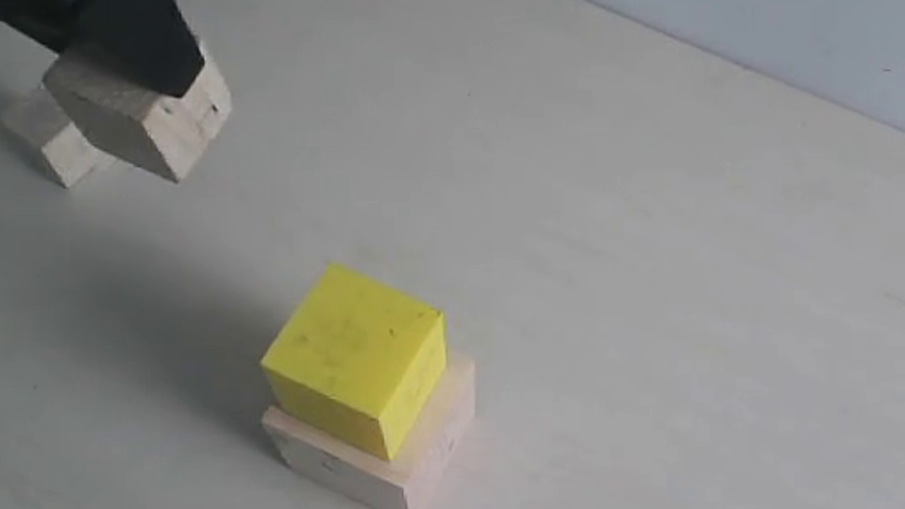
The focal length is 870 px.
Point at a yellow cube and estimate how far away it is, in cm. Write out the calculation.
Location: (358, 362)
Edges: (287, 323), (429, 394)
Size in the image = sqrt((429 - 287)^2 + (394 - 323)^2) = 159 px
Actual size ≈ 7.7 cm
Distance = focal length * actual size / size in the image = 870 * 7.7 / 159 = 42.1 cm
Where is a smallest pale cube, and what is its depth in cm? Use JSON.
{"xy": [38, 121], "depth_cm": 55.7}
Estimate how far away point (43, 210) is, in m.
0.58
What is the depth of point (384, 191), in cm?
60.4
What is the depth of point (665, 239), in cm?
60.3
